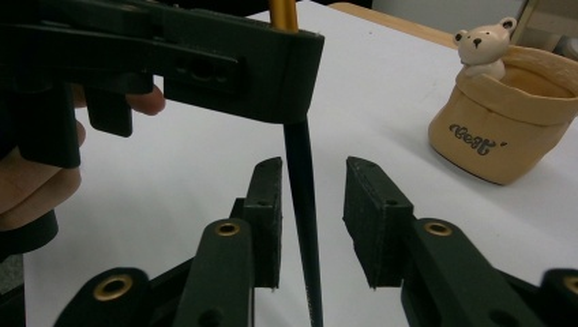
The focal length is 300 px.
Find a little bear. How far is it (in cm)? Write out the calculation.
Location: (483, 42)
Endpoints: (483, 27), (498, 79)
Span in the image = √((498 − 483)² + (79 − 27)²) = 54 px
Actual span ≈ 3.5 cm
Distance = focal length × actual span / span in the image = 300 × 3.5 / 54 = 19.4 cm
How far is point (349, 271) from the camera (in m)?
0.18
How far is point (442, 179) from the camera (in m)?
0.23
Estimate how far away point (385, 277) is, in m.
0.08
